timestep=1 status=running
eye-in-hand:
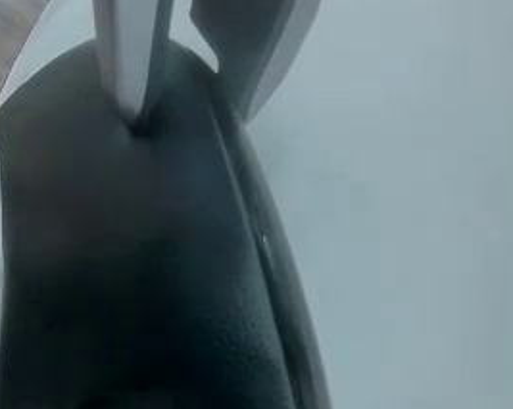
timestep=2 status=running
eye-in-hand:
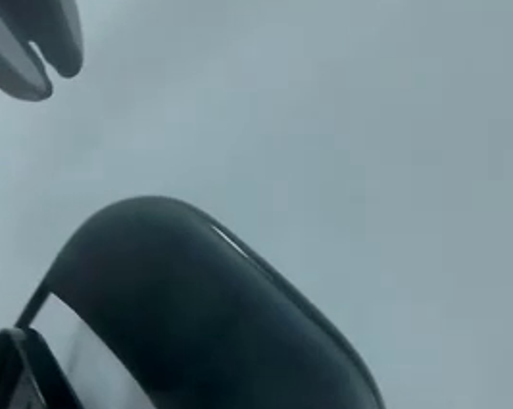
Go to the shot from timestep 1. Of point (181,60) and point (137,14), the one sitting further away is point (181,60).
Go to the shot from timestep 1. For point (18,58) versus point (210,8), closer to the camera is point (210,8).
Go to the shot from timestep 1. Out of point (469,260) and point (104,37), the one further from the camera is point (469,260).
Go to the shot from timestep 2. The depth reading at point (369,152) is 9 inches.
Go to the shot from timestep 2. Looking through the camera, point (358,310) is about 8 inches away.
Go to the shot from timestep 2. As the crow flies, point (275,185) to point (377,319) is 5 inches.
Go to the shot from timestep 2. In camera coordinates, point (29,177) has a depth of 21 inches.
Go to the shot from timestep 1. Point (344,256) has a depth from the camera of 6 inches.
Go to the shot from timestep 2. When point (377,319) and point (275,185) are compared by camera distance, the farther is point (275,185).
